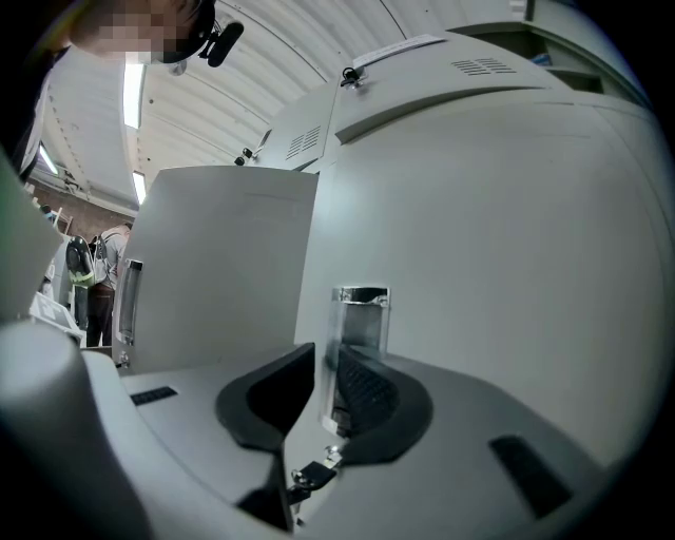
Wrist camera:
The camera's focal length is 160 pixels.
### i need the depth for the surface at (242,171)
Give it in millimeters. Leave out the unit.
174

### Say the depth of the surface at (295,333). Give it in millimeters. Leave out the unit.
144

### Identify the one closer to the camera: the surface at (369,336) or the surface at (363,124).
surface at (369,336)

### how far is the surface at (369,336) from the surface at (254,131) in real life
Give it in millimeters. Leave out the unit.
2217

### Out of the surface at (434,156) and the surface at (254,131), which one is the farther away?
surface at (254,131)

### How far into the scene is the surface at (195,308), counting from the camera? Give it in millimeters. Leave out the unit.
134

